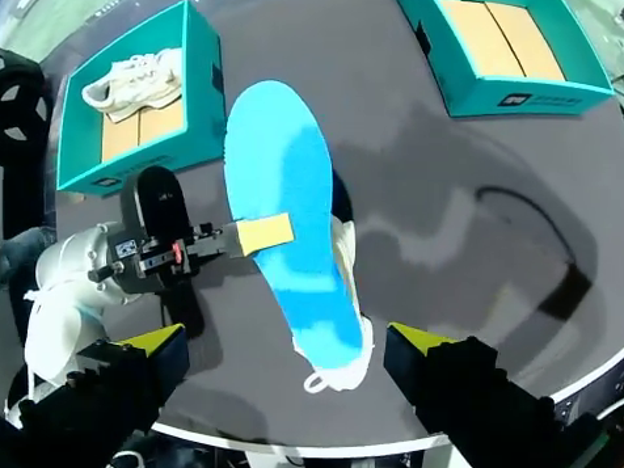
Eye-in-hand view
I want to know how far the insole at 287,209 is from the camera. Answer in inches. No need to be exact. 8 inches from the camera.
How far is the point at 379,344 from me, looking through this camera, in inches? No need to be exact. It's roughly 17 inches from the lens.
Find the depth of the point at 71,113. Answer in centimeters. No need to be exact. Depth: 42 centimeters.
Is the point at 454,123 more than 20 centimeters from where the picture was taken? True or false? true
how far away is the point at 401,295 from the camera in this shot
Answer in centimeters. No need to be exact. About 43 centimeters from the camera.
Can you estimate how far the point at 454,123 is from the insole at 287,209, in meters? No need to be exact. Approximately 0.37 meters.
